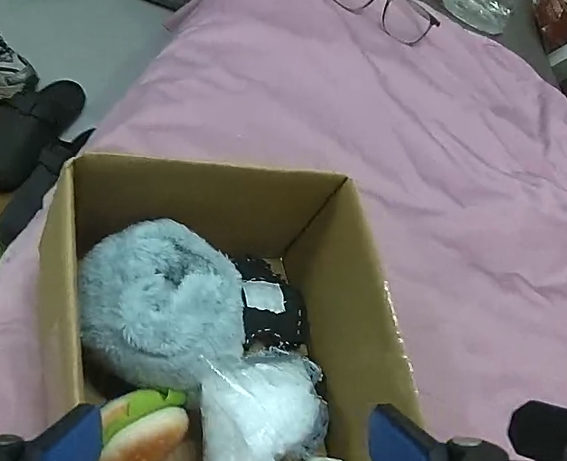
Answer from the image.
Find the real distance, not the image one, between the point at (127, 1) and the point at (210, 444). 131.4 centimeters
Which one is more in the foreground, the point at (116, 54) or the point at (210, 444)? The point at (210, 444)
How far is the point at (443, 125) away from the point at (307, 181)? 28.8 centimeters
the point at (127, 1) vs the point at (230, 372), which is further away The point at (127, 1)
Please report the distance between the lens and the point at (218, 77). 46.0 centimeters
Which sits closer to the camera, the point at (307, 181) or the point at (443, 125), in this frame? The point at (307, 181)
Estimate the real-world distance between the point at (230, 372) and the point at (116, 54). 108.0 centimeters
